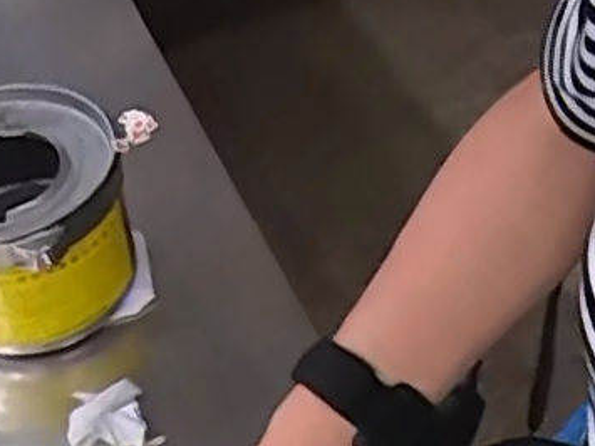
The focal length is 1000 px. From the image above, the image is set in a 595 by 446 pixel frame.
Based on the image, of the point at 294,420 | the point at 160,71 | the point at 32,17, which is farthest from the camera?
the point at 32,17

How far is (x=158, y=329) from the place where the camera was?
0.672m

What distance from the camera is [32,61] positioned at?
4.243 ft

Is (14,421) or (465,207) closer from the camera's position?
(465,207)

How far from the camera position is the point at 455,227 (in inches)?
16.60

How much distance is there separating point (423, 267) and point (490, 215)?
0.035 meters

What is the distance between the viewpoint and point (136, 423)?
1.966ft

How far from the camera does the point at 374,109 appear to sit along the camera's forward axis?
2001mm

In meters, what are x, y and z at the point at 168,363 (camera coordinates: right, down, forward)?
(-0.086, 0.093, 0.663)

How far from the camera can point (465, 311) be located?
42.0 cm

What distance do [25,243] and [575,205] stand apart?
0.992ft

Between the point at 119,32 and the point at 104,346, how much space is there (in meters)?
0.817

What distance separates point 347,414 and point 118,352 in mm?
286

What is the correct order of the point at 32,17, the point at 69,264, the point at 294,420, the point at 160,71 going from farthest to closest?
the point at 32,17
the point at 160,71
the point at 69,264
the point at 294,420

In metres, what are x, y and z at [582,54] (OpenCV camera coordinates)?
(0.099, -0.058, 0.351)

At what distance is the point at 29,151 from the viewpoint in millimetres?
642

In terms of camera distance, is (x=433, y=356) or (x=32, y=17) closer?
(x=433, y=356)

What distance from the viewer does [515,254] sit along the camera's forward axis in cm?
42.0

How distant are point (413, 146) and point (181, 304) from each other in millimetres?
1414

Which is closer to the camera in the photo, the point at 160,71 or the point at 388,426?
the point at 388,426

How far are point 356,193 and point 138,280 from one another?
1319 millimetres

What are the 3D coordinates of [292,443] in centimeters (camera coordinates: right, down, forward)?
(-0.2, 9.1, 41.0)

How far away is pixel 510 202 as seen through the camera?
1.375 feet
